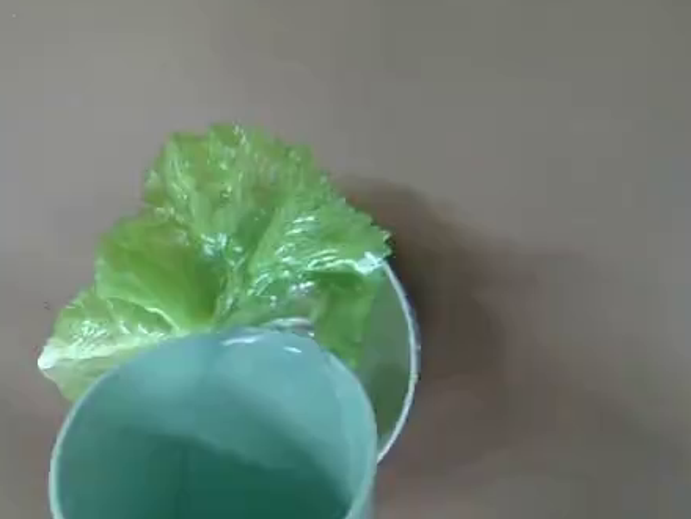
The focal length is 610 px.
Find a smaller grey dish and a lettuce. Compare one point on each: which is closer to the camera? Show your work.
Smaller grey dish: at (394, 367), depth ≈ 21.9 cm
Lettuce: at (223, 250), depth ≈ 24.1 cm
Compare the depths: 21.9 < 24.1
Closer: smaller grey dish
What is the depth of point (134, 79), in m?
0.324
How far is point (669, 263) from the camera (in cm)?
21.3
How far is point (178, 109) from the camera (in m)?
0.312
